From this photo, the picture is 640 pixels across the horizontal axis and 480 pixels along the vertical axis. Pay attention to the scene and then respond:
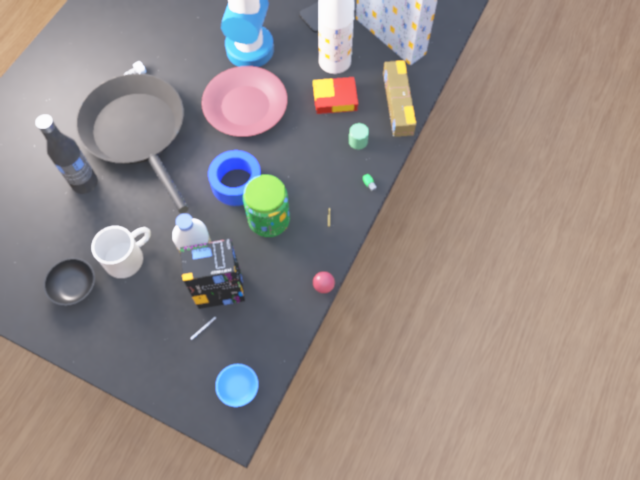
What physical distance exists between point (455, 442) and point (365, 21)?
118.0 centimetres

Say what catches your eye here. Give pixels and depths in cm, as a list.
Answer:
- cylinder (358, 136): 145.2 cm

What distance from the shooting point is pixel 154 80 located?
1.524m

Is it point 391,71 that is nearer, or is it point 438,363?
point 391,71

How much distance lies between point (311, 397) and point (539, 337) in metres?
0.718

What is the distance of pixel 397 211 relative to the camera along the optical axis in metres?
2.197

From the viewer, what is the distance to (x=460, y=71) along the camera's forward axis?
2435mm

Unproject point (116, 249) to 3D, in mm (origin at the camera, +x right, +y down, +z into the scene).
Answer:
(-427, 20, 1385)

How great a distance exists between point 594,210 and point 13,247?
175.7 cm

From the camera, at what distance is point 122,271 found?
133.4 centimetres

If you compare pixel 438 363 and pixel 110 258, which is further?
pixel 438 363

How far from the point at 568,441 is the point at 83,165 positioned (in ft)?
4.919

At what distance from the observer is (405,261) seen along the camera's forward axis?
2.122m

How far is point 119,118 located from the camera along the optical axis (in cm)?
152.2

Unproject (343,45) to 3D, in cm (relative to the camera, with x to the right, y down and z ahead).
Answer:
(5.3, -44.0, 149.4)

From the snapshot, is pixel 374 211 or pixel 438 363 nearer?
pixel 374 211

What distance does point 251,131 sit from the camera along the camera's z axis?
4.886 feet

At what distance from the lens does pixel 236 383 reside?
1.267 metres
